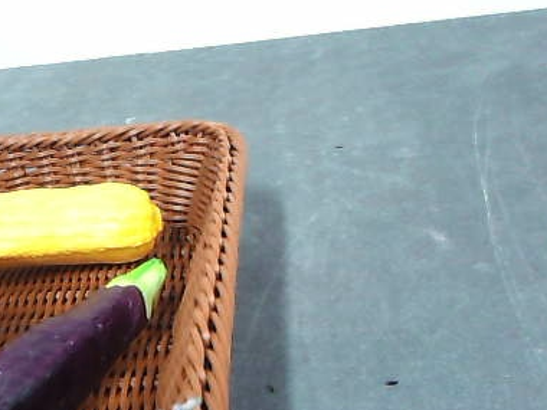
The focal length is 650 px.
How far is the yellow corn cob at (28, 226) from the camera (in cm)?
34.7
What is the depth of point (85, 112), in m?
0.585
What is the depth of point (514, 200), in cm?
37.9
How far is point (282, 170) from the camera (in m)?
0.450
